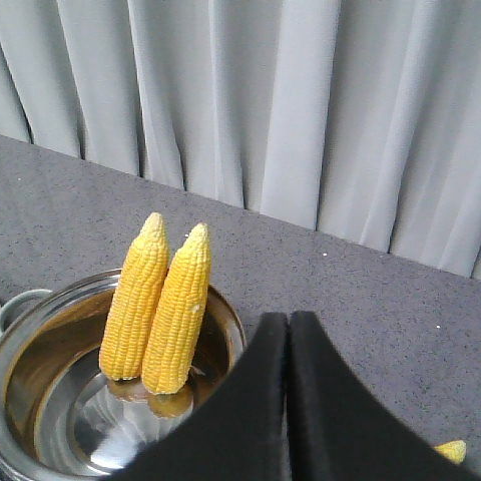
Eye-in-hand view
**Pushing the corn from its left side in the image, would it travel toward the edge or the middle of the photo?
Options: the middle | the edge**
the middle

**Pulling the corn toward the side edge of the photo it's closest to: right or left?
Options: right | left**
left

